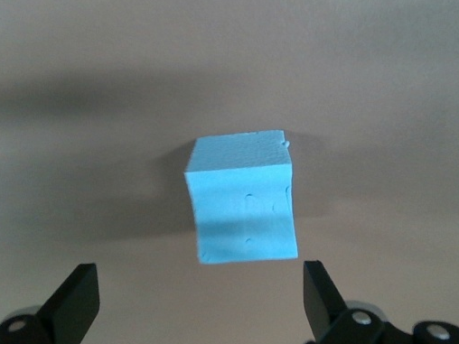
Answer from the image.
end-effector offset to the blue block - Right: 1.8 centimetres, then up: 4.1 centimetres, then forward: 1.8 centimetres.
